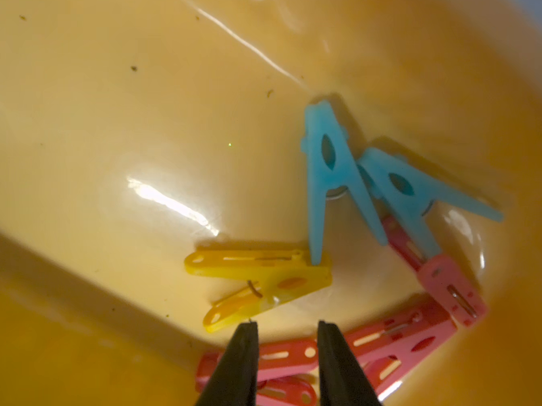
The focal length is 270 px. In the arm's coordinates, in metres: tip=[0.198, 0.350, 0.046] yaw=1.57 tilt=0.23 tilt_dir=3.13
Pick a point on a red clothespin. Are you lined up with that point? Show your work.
Red clothespin: at (289, 358)
Where the gripper would land: (288, 311)
Gap right in the image: about 0.001 m
Gap up in the image: about -0.027 m
Image right, in the arm's axes = (cos(yaw), sin(yaw)) = (cos(1.57), sin(1.57)) = (0.001, 1.000)
Image up, in the arm's axes = (-sin(yaw), cos(yaw)) = (-1.000, 0.001)
Move = gap right * image right + gap up * image up = 0.001 * (0.001, 1.000) + (-0.027) * (-1.000, 0.001) = (0.027, 0.001) m
New position = tip + move = (0.198, 0.350) + (0.027, 0.001) = (0.225, 0.351) m
Distance to move = sqrt(0.027^2 + 0.001^2) = 0.027 m
Lined up (within 0.02 m)? 0.027 >= 0.02, so no
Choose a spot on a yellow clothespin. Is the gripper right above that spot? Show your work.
Yellow clothespin: at (263, 280)
Where the gripper would land: (288, 311)
Gap right in the image: about -0.010 m
Gap up in the image: about 0.014 m
Image right, in the arm's axes = (cos(yaw), sin(yaw)) = (cos(1.57), sin(1.57)) = (0.001, 1.000)
Image up, in the arm's axes = (-sin(yaw), cos(yaw)) = (-1.000, 0.001)
Move = gap right * image right + gap up * image up = -0.010 * (0.001, 1.000) + 0.014 * (-1.000, 0.001) = (-0.014, -0.010) m
New position = tip + move = (0.198, 0.350) + (-0.014, -0.010) = (0.184, 0.340) m
Distance to move = sqrt((-0.014)^2 + (-0.010)^2) = 0.017 m
Lined up (within 0.02 m)? 0.017 < 0.02, so yes
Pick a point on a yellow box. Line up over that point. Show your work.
Yellow box: at (70, 117)
Where the gripper would land: (288, 311)
Gap right in the image: about -0.080 m
Gap up in the image: about 0.071 m
Image right, in the arm's axes = (cos(yaw), sin(yaw)) = (cos(1.57), sin(1.57)) = (0.001, 1.000)
Image up, in the arm's axes = (-sin(yaw), cos(yaw)) = (-1.000, 0.001)
Move = gap right * image right + gap up * image up = -0.080 * (0.001, 1.000) + 0.071 * (-1.000, 0.001) = (-0.071, -0.080) m
New position = tip + move = (0.198, 0.350) + (-0.071, -0.080) = (0.127, 0.270) m
Distance to move = sqrt((-0.071)^2 + (-0.080)^2) = 0.107 m
Lined up before the move (within 0.02 m)? 0.107 >= 0.02, so no
